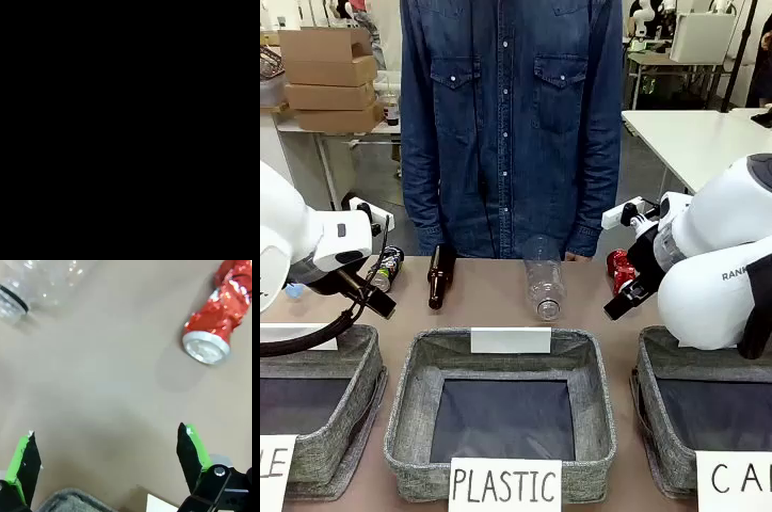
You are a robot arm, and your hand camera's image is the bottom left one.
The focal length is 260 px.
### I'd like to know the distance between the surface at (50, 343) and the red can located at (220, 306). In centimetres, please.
17.7cm.

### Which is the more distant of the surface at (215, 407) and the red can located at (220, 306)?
The surface at (215, 407).

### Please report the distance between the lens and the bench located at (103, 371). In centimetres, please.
25.6cm.

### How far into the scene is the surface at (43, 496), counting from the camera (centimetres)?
23.4cm.

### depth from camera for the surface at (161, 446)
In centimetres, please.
26.5cm.

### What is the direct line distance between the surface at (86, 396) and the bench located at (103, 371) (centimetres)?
3.0cm.

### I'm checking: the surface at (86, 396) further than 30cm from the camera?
No.

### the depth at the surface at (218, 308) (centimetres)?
24.7cm.

